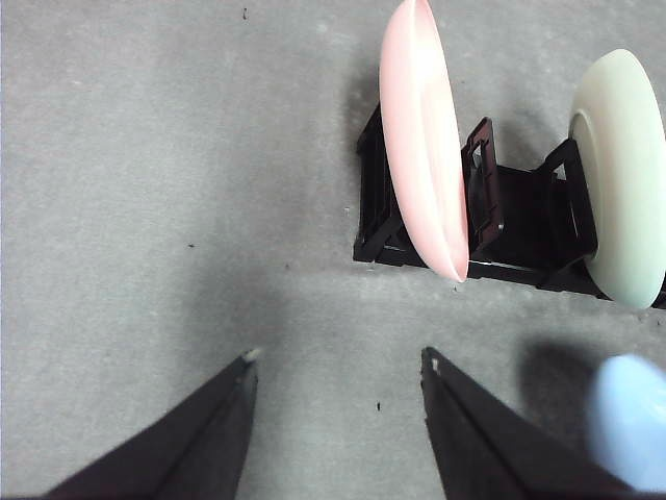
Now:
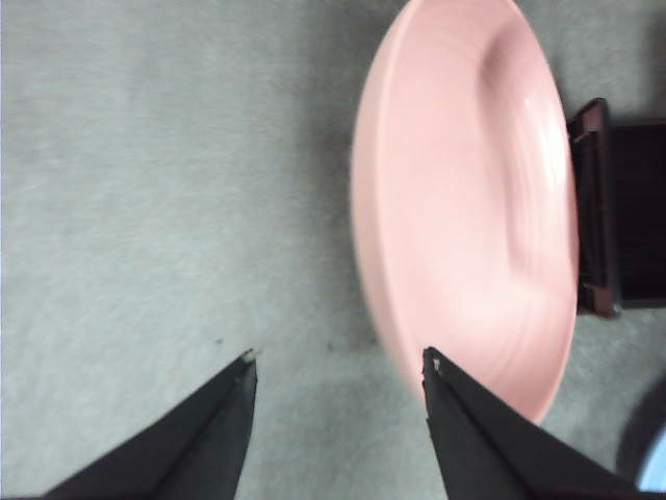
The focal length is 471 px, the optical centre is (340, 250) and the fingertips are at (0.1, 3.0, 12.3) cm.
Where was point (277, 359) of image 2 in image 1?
[240, 268]
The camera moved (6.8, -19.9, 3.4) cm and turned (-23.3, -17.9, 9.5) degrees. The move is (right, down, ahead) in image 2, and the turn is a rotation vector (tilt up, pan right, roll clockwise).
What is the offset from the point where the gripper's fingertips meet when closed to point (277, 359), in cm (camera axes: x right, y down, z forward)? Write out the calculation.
Match in image 1: (240, 268)
Lens distortion: small
Corrected for the turn = (240, 268) rotated by (23.3, 17.9, -9.5) degrees = (376, 74)
Disparity in y = 74 − 359 = -285 px
Pixels from centre = 74 − 250 = -176 px
Depth = (focal length × move down − pixels from centre × move ahead) ÷ disparity = (471 × (-19.9) − (-176) × 3.4) ÷ (-285) = (-9372.9 − (-598.4)) ÷ (-285) = -8774.5 ÷ (-285) = 30.8 cm
Right of the camera = (x − centre x) × depth ÷ focal length = (277 − 340) × 30.8 ÷ 471 = -4.1 cm
Down from the camera = (y − centre y) × depth ÷ focal length = (359 − 250) × 30.8 ÷ 471 = 7.1 cm
Offset = (right, down, depth) − fingertips = (-4.1, 7.1, 30.8) − (0.1, 3.0, 12.3) = (-4.2, 4.1, 18.5) cm
Between the fingers? no
